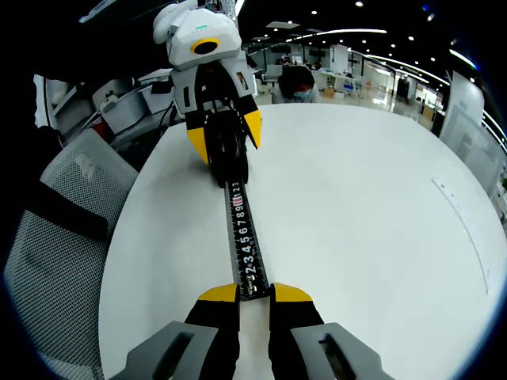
[request] Quick check: width of the tape measure? Tell me briefly.
[reply] Close to 2.5 cm.
[request] Can you tell how far the tape measure is from the camera? Tell me briefly.
[reply] Looks like 12.5 cm.
